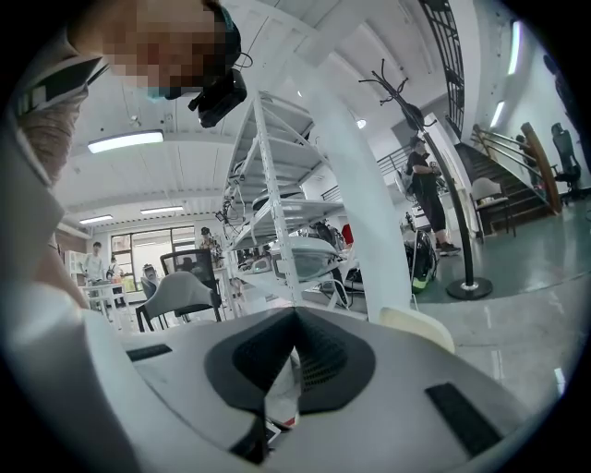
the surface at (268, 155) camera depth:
59.1 centimetres.
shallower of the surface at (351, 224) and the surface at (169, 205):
The surface at (351, 224).
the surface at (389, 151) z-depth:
439.7 centimetres.
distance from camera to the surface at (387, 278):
60.5 centimetres.
